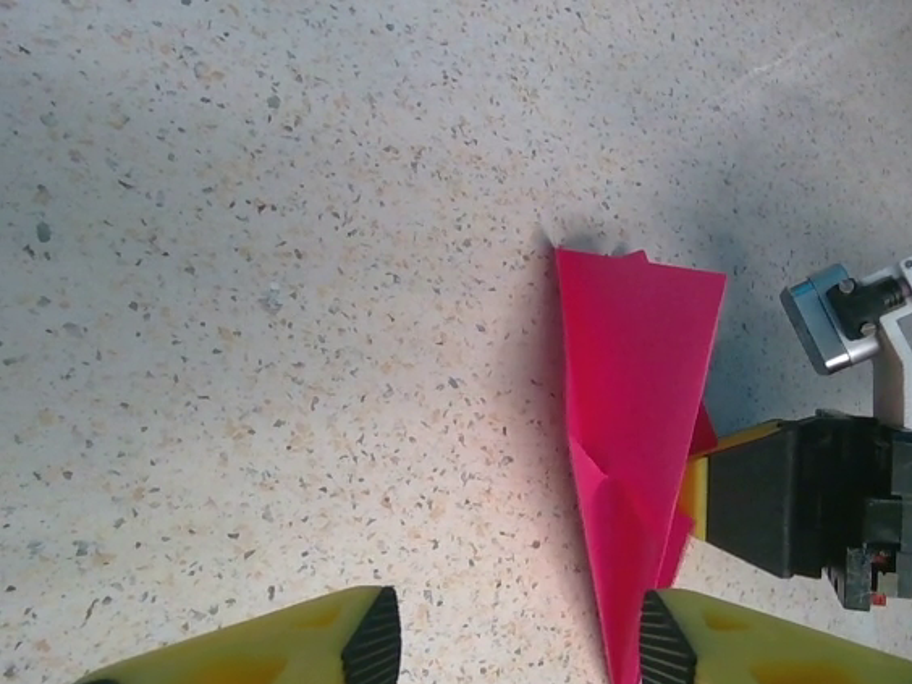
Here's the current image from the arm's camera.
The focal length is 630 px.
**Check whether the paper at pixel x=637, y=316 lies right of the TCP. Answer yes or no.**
Yes.

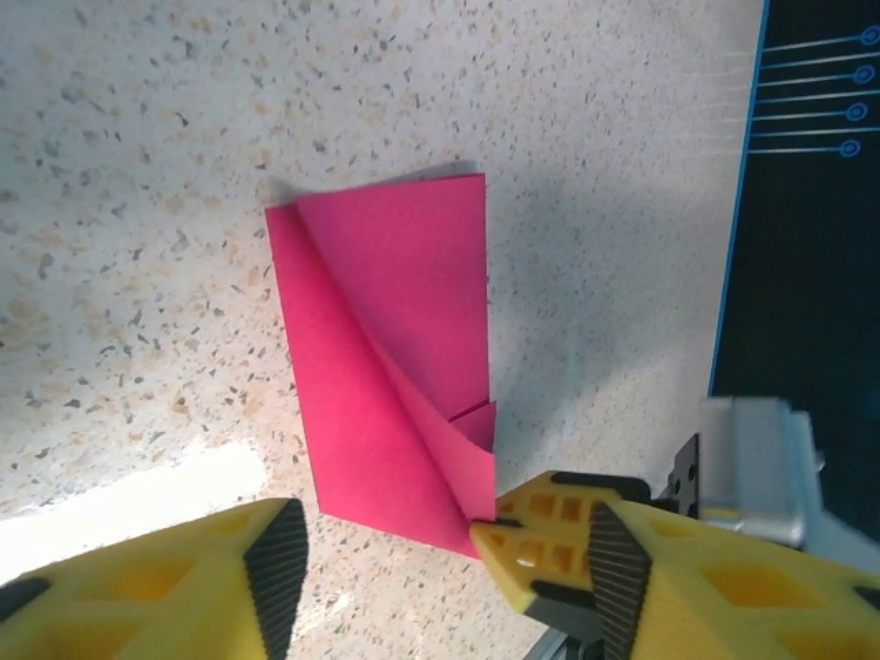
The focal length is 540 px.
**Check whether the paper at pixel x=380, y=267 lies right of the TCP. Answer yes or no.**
No.

